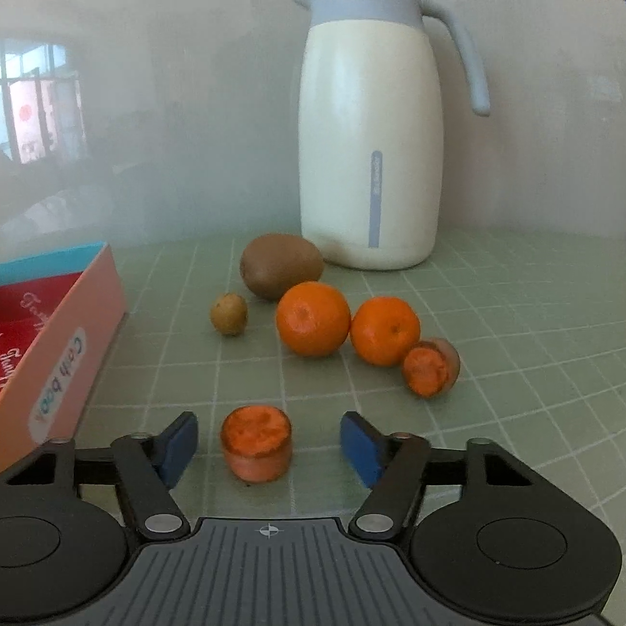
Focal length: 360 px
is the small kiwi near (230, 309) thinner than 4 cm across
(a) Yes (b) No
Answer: a
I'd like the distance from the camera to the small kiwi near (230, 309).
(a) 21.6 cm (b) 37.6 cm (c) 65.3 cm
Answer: a
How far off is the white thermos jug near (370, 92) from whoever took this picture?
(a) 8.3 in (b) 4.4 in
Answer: a
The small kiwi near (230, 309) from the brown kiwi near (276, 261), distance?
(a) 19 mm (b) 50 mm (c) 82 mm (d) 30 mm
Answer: b
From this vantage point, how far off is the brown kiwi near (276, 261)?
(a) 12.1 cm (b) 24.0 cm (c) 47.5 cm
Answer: b
